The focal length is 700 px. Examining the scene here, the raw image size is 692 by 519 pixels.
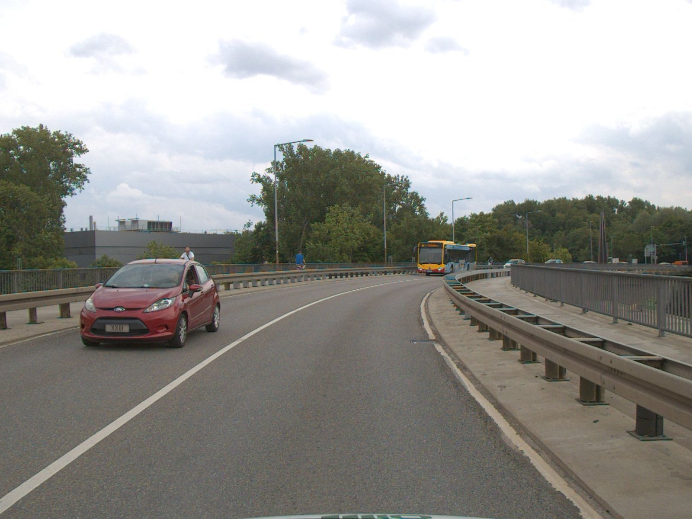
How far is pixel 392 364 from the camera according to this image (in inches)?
395

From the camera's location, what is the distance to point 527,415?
655cm

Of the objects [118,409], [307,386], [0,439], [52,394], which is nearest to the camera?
[0,439]

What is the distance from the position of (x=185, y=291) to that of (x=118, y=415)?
19.4 feet

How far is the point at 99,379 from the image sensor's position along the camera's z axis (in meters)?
8.47

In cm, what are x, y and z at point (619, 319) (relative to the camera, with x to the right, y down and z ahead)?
(553, 115, 1419)

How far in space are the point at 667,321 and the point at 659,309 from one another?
1.43 feet

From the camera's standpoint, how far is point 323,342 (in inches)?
488

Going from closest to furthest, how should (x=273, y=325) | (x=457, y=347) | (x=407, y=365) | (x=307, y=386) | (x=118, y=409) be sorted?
1. (x=118, y=409)
2. (x=307, y=386)
3. (x=407, y=365)
4. (x=457, y=347)
5. (x=273, y=325)

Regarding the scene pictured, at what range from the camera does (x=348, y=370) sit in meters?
9.37

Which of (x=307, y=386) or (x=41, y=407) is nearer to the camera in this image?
(x=41, y=407)

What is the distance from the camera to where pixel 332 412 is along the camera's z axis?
6.81m

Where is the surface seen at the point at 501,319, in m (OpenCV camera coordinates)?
(2.32, 0.85, 10.47)

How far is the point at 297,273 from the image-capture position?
38.8 meters

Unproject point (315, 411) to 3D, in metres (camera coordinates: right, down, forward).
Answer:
(-0.29, 1.42, 6.84)

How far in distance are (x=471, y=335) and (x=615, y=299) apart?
3.70 metres

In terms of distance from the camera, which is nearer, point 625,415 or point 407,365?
point 625,415

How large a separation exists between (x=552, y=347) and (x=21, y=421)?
5.32 metres

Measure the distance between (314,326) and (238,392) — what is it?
291 inches

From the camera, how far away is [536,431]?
6095 millimetres

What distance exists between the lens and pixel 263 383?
833 cm

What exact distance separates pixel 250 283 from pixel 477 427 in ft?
84.5

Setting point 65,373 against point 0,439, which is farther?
point 65,373
